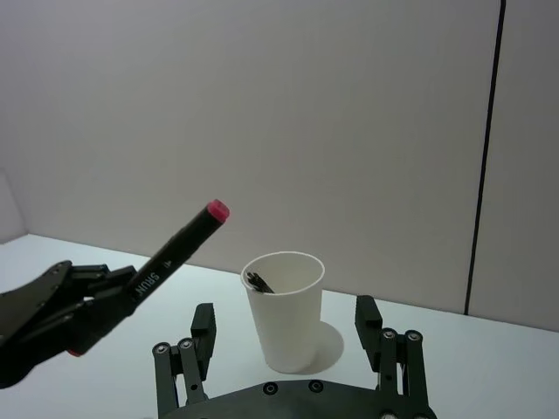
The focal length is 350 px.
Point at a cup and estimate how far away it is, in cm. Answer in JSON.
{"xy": [286, 314], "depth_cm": 33.5}
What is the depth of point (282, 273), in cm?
40.1
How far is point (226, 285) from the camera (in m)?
0.56
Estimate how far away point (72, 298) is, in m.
0.23
